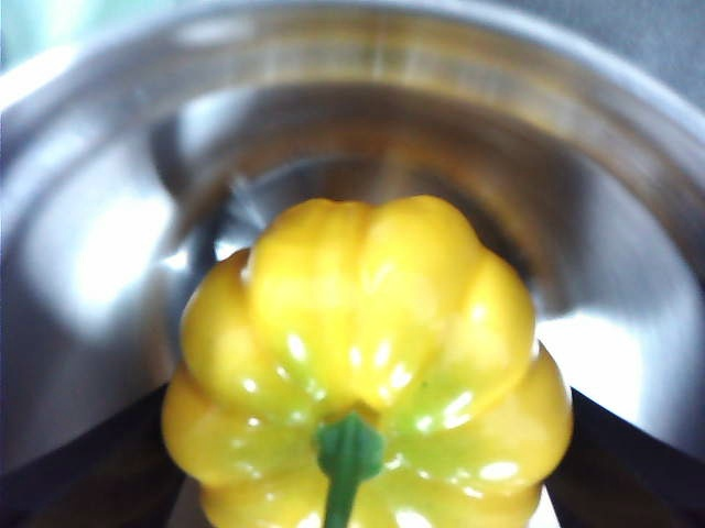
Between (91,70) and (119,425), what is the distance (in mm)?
95

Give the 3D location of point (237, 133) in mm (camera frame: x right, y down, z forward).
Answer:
(-35, -36, 140)

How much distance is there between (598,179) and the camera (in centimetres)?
13.2

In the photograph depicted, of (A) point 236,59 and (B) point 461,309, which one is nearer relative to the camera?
(B) point 461,309

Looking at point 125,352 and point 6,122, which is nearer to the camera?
point 6,122

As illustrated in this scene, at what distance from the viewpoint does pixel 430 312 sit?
83 mm

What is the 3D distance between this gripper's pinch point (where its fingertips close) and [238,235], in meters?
0.059

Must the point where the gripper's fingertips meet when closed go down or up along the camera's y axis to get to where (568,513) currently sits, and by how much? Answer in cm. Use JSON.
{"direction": "down", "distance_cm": 2.0}

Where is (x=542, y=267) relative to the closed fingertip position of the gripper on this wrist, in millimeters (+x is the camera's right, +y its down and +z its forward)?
(51, -28, 20)

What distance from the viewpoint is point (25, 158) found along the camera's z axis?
0.447 feet

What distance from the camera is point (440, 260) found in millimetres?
86

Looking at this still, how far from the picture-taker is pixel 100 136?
0.140 metres

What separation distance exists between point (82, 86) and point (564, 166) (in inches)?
5.15

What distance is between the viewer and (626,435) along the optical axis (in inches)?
3.40

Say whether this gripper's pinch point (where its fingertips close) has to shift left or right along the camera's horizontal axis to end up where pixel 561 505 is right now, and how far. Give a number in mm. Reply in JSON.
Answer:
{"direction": "right", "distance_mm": 40}

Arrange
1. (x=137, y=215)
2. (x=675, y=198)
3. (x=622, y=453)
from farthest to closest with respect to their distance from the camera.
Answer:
1. (x=137, y=215)
2. (x=675, y=198)
3. (x=622, y=453)

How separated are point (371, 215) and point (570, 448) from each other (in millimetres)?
58

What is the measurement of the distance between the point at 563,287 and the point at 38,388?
0.497 feet

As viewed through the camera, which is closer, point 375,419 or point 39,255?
point 375,419

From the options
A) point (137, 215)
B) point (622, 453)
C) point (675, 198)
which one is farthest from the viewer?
point (137, 215)

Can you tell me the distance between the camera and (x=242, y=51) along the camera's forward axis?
130 millimetres

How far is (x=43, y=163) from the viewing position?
139 millimetres

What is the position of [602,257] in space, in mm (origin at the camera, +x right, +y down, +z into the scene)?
(66, -1, 137)

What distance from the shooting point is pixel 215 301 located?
0.092 meters

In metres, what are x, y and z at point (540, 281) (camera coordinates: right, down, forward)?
(0.052, 0.005, 0.144)

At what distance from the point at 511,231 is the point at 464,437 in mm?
76

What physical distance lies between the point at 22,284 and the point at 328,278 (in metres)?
0.102
